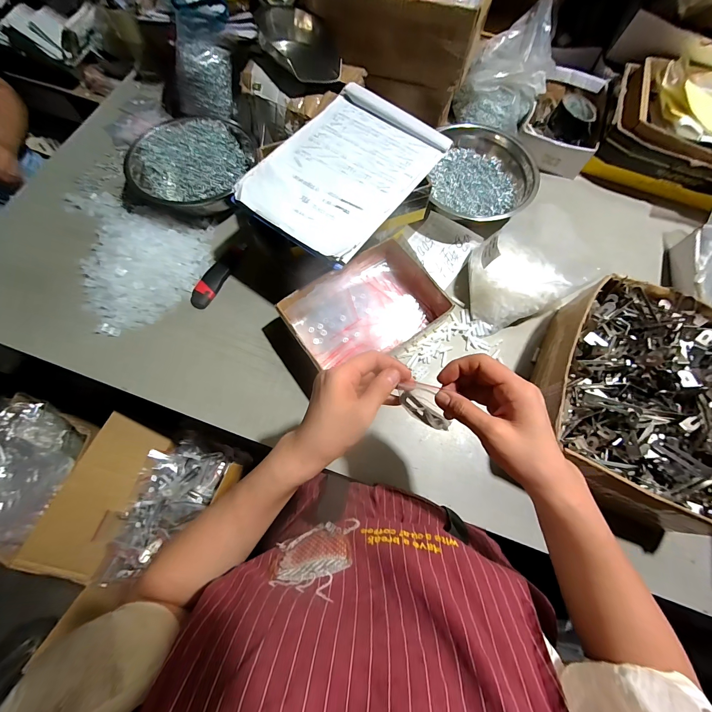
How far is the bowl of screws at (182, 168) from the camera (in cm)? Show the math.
Edge pixels: (123, 162), (255, 162)
Physical span ≈ 27.1 cm
Apparent span = 255 − 123 = 132 px
Focal length ≈ 310 px
Depth = focal length × physical span / apparent span = 310 × 27.1 / 132 = 63.6 cm
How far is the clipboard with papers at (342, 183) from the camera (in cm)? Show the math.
Edge pixels: (398, 107), (282, 233)
Physical span ≈ 27.2 cm
Apparent span = √((398 − 282)² + (233 − 107)²) = 171 px
Depth = focal length × physical span / apparent span = 310 × 27.2 / 171 = 49.3 cm
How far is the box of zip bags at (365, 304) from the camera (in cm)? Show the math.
Edge pixels: (305, 352), (427, 272)
Physical span ≈ 26.0 cm
Apparent span = √((427 − 305)² + (352 − 272)²) = 146 px
Depth = focal length × physical span / apparent span = 310 × 26.0 / 146 = 55.2 cm
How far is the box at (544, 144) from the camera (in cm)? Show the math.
Edge pixels: (594, 75), (540, 171)
Physical span ≈ 25.1 cm
Apparent span = √((594 − 540)² + (171 − 75)²) = 110 px
Depth = focal length × physical span / apparent span = 310 × 25.1 / 110 = 70.7 cm
